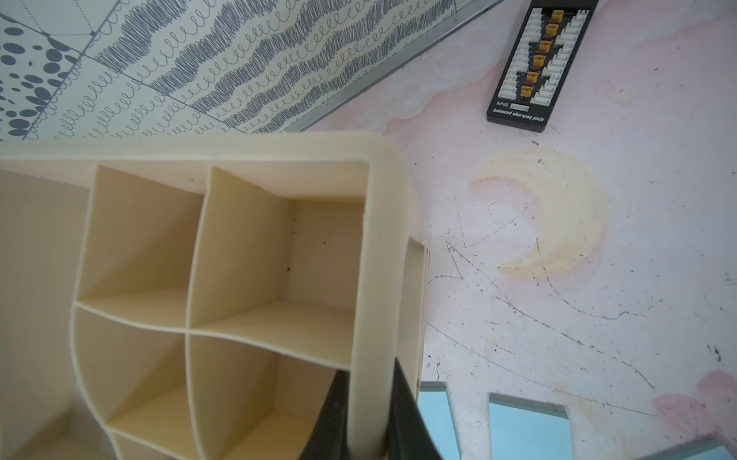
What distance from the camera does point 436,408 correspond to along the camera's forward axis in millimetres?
328

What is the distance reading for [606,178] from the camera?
0.925ft

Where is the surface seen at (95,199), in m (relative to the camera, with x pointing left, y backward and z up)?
(0.116, -0.111, 0.010)

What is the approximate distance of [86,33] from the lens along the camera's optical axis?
0.948 feet

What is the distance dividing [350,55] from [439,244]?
307 millimetres

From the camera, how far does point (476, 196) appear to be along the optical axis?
1.114ft

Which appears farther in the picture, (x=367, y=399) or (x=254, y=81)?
(x=254, y=81)

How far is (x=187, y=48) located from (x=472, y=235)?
43.2 centimetres

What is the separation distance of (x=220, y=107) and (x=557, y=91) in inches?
19.17

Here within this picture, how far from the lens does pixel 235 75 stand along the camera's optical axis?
0.39 metres

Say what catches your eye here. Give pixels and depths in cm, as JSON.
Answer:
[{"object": "black connector board", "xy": [538, 63], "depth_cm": 30.6}]

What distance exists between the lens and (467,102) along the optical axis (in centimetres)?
35.5

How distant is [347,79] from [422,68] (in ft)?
0.43

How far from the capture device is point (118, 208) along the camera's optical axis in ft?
0.39

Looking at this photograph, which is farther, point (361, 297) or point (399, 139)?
point (399, 139)

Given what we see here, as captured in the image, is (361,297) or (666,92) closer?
(361,297)

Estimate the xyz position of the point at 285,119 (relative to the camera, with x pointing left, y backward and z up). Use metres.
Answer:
(0.153, -0.499, 0.191)

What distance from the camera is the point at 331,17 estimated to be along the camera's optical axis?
0.34m
